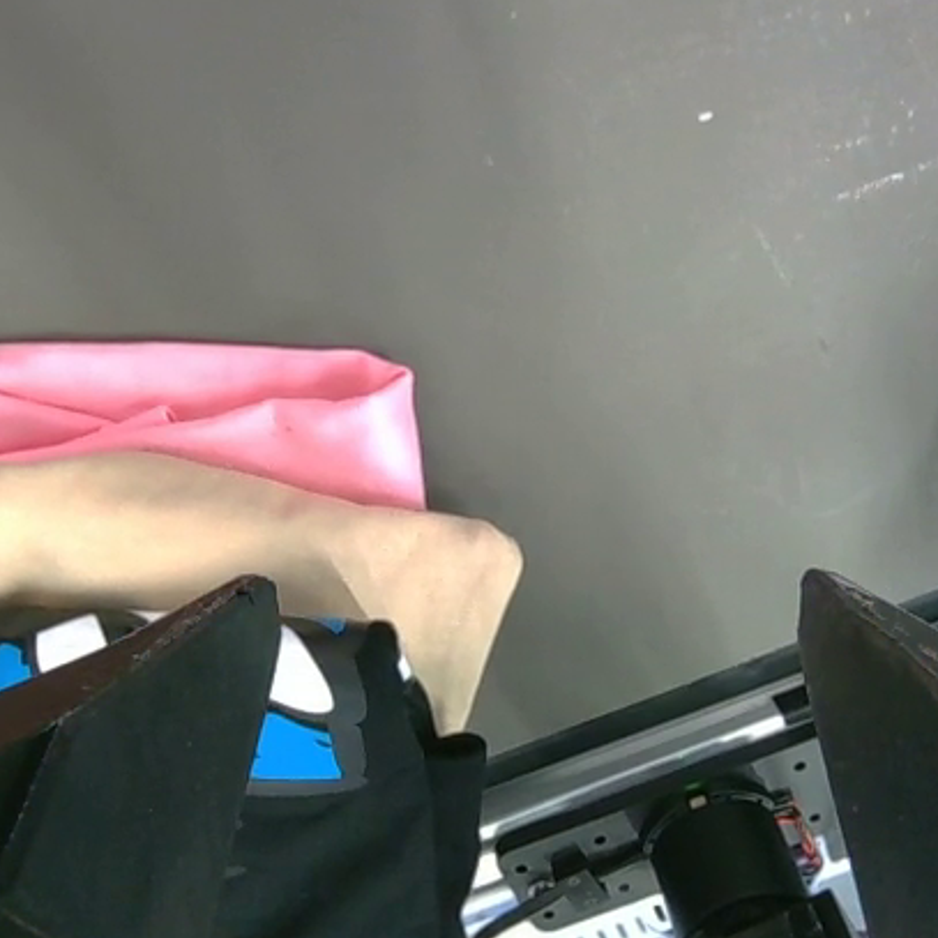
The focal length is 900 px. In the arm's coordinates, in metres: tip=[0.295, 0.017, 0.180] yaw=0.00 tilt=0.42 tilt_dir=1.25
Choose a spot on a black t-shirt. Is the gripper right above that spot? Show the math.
Black t-shirt: pixel (339, 934)
Spot straight below the gripper: (469, 310)
Gap right in the picture ~ -0.059 m
Gap up in the picture ~ -0.197 m
Picture right, in the arm's axes = (cos(yaw), sin(yaw)) = (cos(0.00), sin(0.00)) = (1.000, 0.000)
Picture up, in the arm's axes = (-sin(yaw), cos(yaw)) = (0.000, 1.000)
Move = gap right * picture right + gap up * picture up = -0.059 * (1.000, 0.000) + (-0.197) * (0.000, 1.000) = (-0.059, -0.197) m
Target = tip + move = (0.295, 0.017) + (-0.059, -0.197) = (0.236, -0.180) m
Length of the move = sqrt((-0.059)**2 + (-0.197)**2) = 0.206 m
Lined up (within 0.02 m)? 0.206 >= 0.02, so no
